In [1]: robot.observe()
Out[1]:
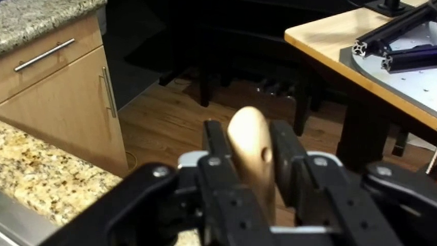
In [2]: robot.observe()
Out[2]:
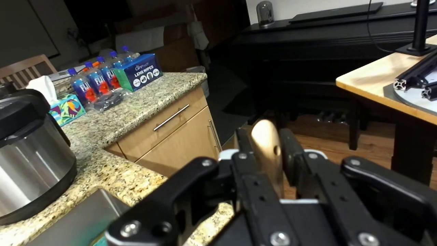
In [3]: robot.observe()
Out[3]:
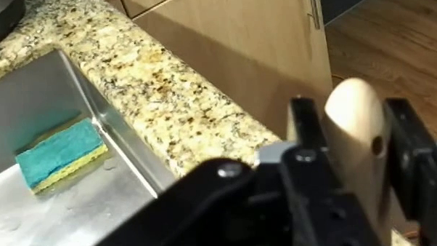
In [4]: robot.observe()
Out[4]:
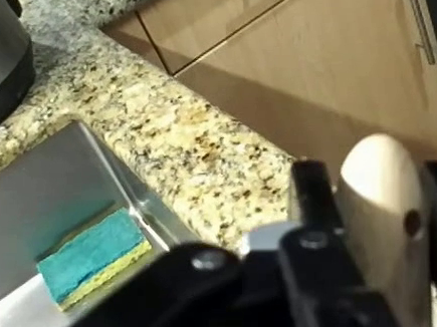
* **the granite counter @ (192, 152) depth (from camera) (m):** 0.6
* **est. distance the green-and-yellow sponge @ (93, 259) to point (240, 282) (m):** 0.7
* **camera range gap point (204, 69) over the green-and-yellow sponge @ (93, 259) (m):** 0.3
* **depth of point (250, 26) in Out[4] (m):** 1.1
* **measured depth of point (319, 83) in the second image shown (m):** 1.5
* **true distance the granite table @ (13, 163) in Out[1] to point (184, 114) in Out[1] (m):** 1.5
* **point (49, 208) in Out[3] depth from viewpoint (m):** 0.7
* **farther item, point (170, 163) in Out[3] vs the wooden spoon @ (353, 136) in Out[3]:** point (170, 163) in Out[3]
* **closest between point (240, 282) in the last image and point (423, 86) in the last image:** point (240, 282) in the last image
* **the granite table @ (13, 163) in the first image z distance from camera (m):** 0.5
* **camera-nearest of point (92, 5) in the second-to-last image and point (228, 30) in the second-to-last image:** point (92, 5) in the second-to-last image
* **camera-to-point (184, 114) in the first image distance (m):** 2.0
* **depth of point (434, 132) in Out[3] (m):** 1.5
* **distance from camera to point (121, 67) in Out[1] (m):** 2.4
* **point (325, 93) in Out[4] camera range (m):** 1.2
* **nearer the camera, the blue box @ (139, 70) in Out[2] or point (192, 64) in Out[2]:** blue box @ (139, 70) in Out[2]
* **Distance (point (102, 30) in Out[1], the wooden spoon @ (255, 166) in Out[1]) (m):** 2.8
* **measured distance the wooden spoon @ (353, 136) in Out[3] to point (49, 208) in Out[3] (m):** 0.6
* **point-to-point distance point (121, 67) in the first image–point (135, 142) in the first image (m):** 0.7
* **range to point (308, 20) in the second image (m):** 1.6
